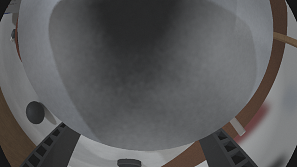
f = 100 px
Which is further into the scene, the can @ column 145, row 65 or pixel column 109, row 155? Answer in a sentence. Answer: When the can @ column 145, row 65 and pixel column 109, row 155 are compared by camera distance, the farther is pixel column 109, row 155.
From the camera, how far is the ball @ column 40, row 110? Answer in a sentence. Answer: The estimated depth of the ball @ column 40, row 110 from the camera is 123 mm.
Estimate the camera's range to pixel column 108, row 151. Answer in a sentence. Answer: The distance from the camera to pixel column 108, row 151 is 236 mm.
